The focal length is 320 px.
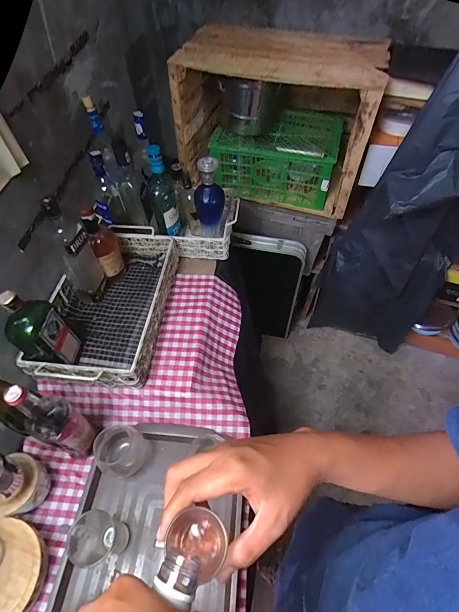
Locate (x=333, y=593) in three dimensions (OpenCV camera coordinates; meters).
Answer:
(0.100, 0.276, 0.310)

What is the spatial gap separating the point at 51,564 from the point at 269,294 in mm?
1076

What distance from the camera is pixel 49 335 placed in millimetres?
632

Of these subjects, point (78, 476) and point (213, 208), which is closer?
point (78, 476)

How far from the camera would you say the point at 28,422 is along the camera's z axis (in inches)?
20.59

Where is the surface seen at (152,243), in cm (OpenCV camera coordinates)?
(-21.3, -17.3, 89.6)

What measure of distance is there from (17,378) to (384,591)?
69.1 cm

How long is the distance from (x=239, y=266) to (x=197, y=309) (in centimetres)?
49.3

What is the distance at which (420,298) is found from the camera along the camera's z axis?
1302 mm

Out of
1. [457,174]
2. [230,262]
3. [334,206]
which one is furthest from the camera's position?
[230,262]

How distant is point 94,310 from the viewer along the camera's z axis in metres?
0.82

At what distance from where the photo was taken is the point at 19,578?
51.5 centimetres

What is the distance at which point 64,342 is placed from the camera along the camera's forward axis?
684mm

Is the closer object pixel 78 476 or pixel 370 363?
pixel 78 476

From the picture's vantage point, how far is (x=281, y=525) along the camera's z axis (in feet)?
0.86

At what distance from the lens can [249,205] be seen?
116.5 centimetres

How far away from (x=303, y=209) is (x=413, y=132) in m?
0.40

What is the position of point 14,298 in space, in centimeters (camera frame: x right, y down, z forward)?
(-37.8, -1.3, 56.7)

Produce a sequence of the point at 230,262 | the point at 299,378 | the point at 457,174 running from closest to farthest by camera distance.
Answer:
the point at 457,174 < the point at 230,262 < the point at 299,378

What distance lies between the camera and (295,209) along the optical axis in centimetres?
115.2

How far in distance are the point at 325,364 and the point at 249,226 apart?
750 millimetres

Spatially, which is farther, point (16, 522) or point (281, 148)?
point (281, 148)

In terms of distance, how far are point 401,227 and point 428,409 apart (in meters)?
0.85
